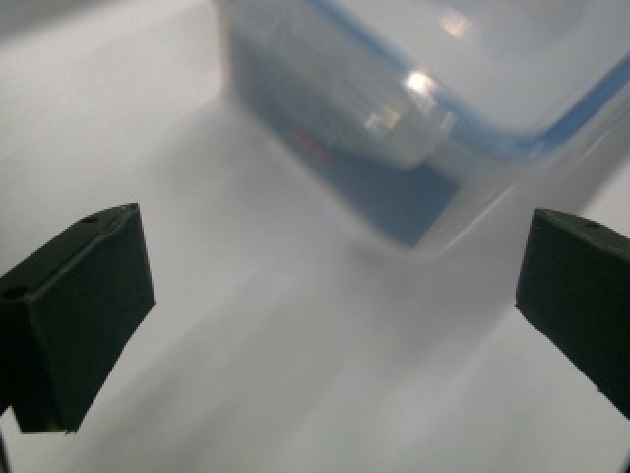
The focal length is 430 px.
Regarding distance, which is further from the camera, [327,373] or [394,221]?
[394,221]

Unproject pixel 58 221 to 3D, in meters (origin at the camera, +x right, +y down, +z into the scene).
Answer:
(-0.085, -0.005, 0.139)

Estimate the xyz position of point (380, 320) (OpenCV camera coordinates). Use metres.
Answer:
(0.022, 0.028, 0.142)

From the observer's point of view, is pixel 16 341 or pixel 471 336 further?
pixel 471 336

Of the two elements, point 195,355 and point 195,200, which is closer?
point 195,355

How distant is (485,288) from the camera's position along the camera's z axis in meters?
0.154

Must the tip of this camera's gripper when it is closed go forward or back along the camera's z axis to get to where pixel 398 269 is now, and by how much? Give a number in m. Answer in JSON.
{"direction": "forward", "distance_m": 0.040}

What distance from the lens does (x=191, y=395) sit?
0.121m

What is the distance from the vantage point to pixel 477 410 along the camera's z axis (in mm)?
133

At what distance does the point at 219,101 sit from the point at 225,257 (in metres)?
0.072

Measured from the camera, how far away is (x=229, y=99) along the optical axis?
0.178 meters

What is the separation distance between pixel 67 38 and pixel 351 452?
19.6 cm

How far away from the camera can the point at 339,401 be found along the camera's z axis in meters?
0.127

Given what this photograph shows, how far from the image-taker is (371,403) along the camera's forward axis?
0.420 ft

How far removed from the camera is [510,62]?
0.727 ft

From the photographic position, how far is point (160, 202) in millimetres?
149

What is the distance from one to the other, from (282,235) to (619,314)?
0.331ft

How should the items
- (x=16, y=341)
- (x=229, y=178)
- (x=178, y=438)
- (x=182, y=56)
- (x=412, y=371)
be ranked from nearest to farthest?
(x=16, y=341) → (x=178, y=438) → (x=412, y=371) → (x=229, y=178) → (x=182, y=56)

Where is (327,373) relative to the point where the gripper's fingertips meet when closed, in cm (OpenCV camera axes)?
(-0.3, 4.0, 1.8)

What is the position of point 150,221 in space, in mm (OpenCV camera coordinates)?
(-56, -5, 145)

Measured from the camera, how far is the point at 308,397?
0.126m

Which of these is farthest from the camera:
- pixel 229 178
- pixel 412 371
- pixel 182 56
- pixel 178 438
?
pixel 182 56

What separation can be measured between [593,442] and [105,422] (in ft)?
0.478

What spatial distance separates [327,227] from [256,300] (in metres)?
0.038

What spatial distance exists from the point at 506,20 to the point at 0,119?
251mm

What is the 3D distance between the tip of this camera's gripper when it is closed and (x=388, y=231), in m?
0.051

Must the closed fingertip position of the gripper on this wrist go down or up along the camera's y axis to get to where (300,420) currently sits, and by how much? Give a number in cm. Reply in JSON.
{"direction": "down", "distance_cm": 5.1}
